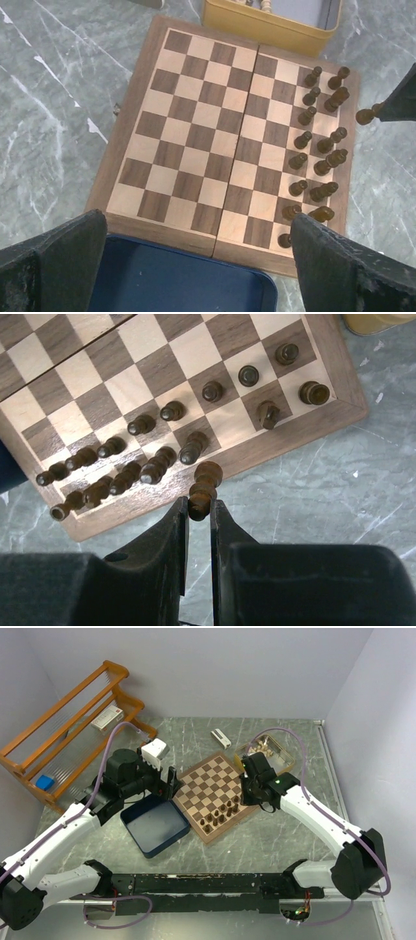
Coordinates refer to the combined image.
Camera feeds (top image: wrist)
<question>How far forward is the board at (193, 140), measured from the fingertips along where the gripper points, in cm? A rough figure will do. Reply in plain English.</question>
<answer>To be level with the board at (193, 140), the gripper must still advance 19 cm.</answer>
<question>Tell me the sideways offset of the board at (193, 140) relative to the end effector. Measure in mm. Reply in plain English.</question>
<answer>The left/right gap between the gripper fingers and the board at (193, 140) measures 15 mm left.</answer>
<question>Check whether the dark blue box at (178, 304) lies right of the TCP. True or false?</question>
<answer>False.</answer>
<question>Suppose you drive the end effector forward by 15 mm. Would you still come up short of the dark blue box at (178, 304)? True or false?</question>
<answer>True.</answer>
